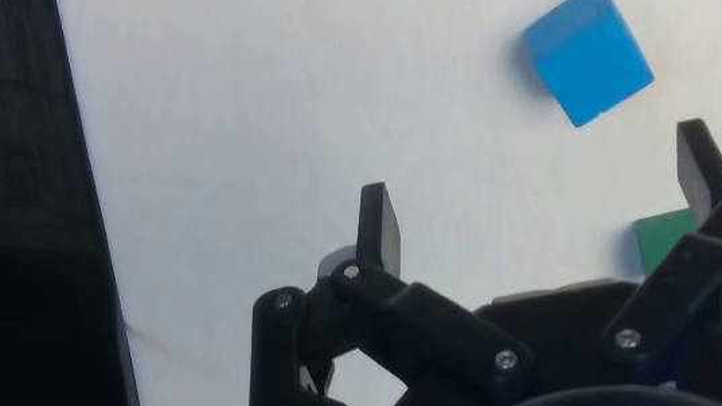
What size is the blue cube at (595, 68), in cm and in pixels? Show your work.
Real size ~ 6.6 cm
Edges: (556, 6), (618, 103)
Size in the image = sqrt((618 - 556)**2 + (103 - 6)**2) = 115 px
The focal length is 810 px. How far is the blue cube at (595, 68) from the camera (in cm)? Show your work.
Distance from the camera = focal length * real size / size in the image = 810 * 6.6 / 115 = 46.5 cm
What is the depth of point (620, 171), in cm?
53.7
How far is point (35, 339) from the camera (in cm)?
146.5
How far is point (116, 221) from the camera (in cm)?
56.9
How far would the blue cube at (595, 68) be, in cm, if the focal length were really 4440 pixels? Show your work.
Distance from the camera = focal length * real size / size in the image = 4440 * 6.6 / 115 = 254.8 cm
